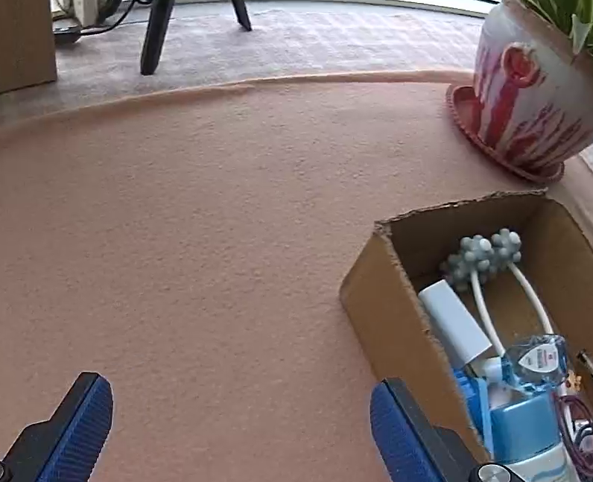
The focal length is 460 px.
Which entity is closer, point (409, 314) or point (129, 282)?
point (409, 314)

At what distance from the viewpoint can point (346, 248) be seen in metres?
0.302

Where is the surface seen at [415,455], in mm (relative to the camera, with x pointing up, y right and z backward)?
(-43, 25, -84)

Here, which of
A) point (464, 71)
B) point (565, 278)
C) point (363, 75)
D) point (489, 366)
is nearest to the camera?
point (489, 366)

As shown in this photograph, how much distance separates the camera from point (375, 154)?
0.373 m

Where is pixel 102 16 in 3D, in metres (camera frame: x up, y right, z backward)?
(0.240, -0.197, -0.409)

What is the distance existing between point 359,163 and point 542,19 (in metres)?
0.206

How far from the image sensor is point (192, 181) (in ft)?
0.993

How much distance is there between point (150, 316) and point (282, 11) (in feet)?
1.426

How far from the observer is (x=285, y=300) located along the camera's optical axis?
265mm

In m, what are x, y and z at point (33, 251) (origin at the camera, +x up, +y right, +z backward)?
(-0.005, -0.154, -0.238)

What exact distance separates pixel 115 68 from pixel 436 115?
0.315 meters

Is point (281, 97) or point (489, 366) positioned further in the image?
point (281, 97)

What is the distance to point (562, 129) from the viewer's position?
0.351 m

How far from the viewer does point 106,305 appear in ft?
0.762

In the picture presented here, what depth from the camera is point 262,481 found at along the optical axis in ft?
0.652

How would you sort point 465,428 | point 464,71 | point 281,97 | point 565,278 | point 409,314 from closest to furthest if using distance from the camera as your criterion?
1. point 465,428
2. point 409,314
3. point 565,278
4. point 281,97
5. point 464,71

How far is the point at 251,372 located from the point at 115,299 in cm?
8.4

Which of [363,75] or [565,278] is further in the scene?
[363,75]

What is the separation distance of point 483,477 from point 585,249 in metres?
0.272

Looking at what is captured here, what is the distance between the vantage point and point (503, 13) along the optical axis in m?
0.349

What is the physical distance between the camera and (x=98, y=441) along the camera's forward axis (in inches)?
3.67

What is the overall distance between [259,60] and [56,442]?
0.415 meters
